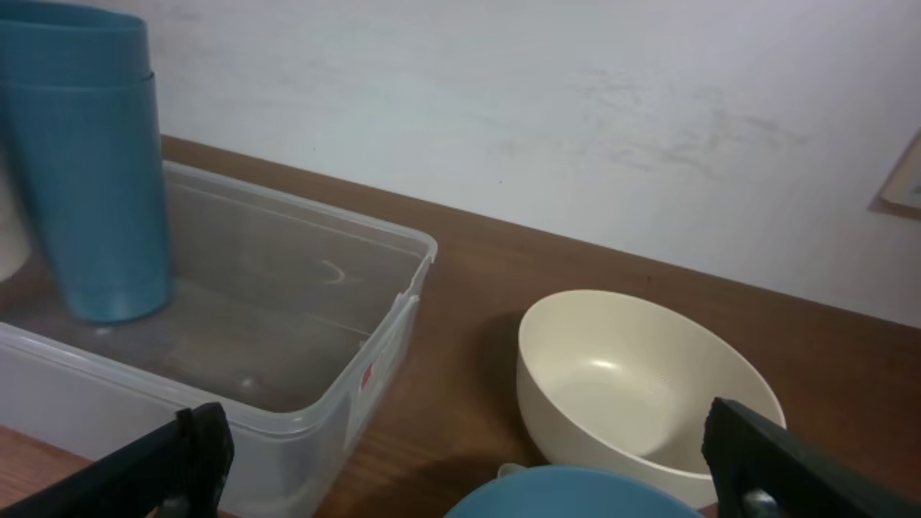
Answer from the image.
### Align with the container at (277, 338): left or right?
left

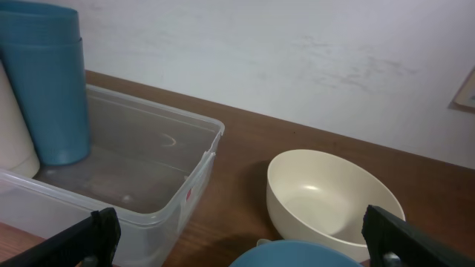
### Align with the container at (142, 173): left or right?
left

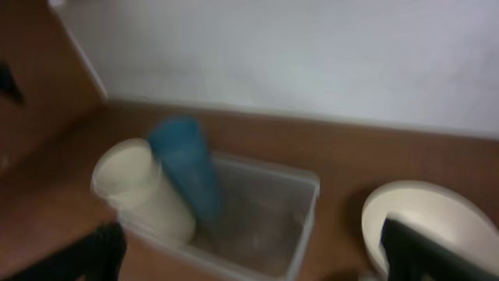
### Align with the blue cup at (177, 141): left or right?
left

